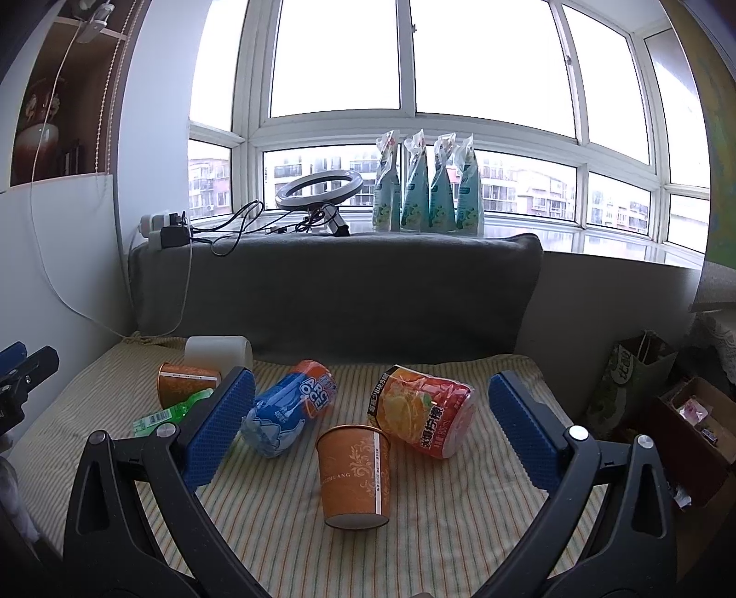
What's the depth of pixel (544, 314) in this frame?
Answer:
45.3 centimetres
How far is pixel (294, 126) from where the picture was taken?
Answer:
104.6 centimetres
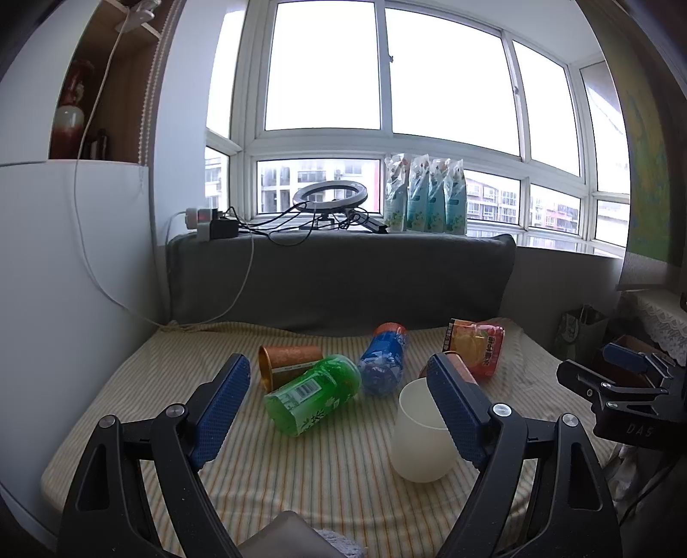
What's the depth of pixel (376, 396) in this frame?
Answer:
34.9 centimetres
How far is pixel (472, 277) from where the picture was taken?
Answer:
56.5 centimetres
